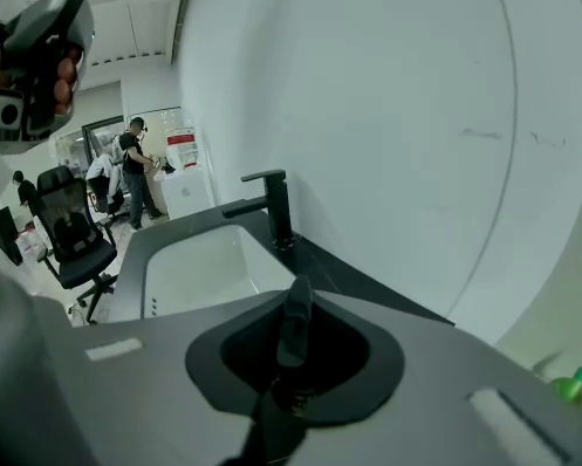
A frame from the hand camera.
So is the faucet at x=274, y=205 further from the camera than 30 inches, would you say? No.
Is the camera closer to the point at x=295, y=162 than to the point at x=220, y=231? Yes.
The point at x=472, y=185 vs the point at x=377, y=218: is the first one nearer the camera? Yes.
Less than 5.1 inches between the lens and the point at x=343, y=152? No.
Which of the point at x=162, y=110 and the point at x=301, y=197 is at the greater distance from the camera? The point at x=162, y=110.
